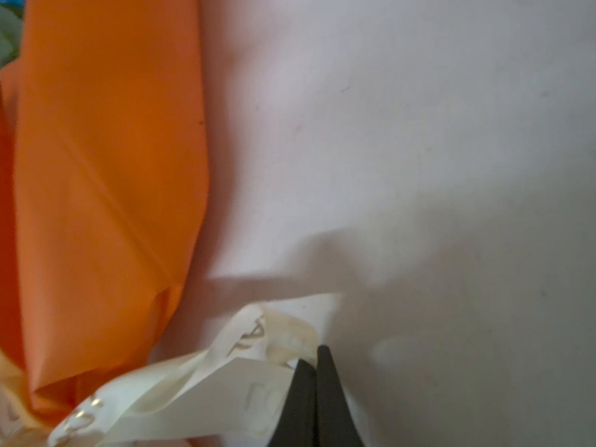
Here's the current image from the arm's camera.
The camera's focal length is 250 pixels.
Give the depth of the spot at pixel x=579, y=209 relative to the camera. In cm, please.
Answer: 6.7 cm
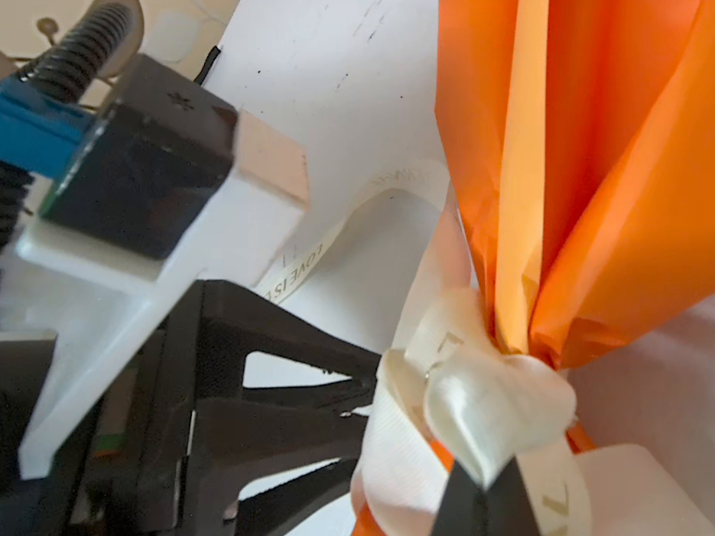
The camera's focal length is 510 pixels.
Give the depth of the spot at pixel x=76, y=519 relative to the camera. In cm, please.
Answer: 16.5 cm
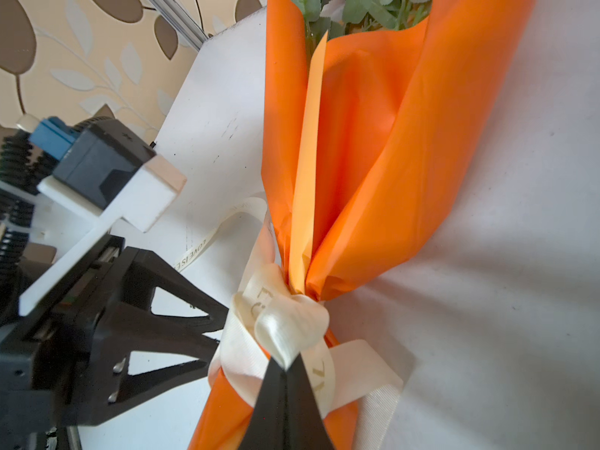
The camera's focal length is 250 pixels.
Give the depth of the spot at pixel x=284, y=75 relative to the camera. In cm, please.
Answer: 18.6 cm
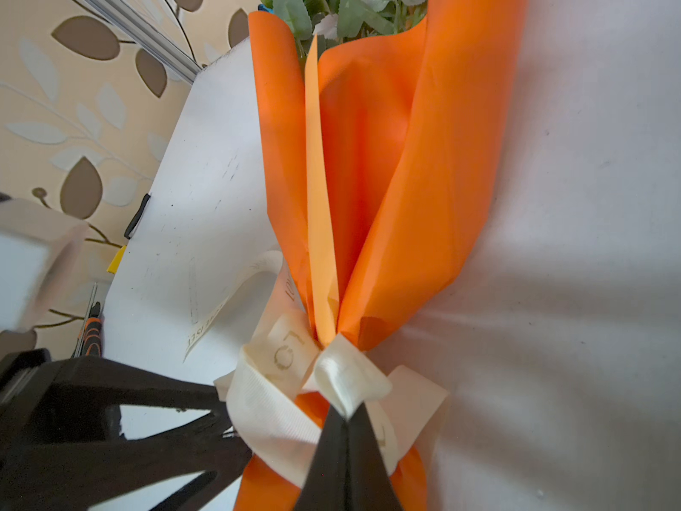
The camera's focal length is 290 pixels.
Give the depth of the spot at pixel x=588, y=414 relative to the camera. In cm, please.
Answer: 11.3 cm
